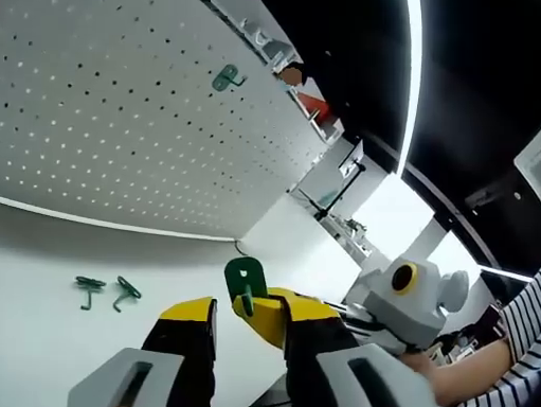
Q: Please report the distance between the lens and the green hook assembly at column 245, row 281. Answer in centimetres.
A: ~13.2 centimetres.
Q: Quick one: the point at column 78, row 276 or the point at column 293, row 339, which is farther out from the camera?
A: The point at column 78, row 276.
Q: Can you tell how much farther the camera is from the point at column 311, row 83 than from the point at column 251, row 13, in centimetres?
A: ~161.8 centimetres.
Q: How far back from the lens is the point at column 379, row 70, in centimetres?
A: ~248.3 centimetres.
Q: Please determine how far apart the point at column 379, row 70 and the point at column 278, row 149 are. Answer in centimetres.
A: ~307.3 centimetres.
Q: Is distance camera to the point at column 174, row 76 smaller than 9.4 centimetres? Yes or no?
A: No.
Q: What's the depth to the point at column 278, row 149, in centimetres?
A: ~47.4 centimetres.
